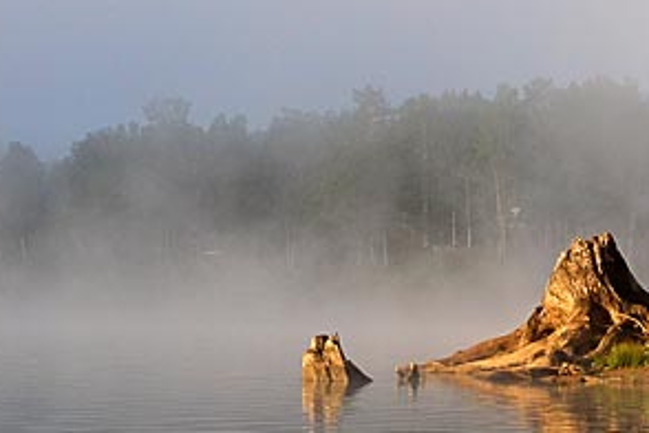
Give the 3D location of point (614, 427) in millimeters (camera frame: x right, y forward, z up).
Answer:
(4515, 27125, -3285)

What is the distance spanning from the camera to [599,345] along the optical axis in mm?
42634

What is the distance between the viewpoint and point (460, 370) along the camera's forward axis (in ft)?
141

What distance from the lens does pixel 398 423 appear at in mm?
28301

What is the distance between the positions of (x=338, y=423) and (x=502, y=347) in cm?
1684

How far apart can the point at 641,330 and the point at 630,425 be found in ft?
50.4

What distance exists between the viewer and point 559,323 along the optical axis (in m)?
43.6

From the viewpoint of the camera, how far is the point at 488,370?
4268cm

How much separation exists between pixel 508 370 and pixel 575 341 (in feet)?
5.85

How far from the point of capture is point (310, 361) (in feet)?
126

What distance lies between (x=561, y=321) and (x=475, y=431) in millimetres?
17566

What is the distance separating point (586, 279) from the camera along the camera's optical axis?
43.0 meters

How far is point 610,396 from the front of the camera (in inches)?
1394

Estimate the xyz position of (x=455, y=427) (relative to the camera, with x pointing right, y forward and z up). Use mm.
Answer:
(2064, 27278, -3315)

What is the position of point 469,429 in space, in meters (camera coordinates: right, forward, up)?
(2.23, 26.82, -3.29)

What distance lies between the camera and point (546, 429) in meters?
26.8
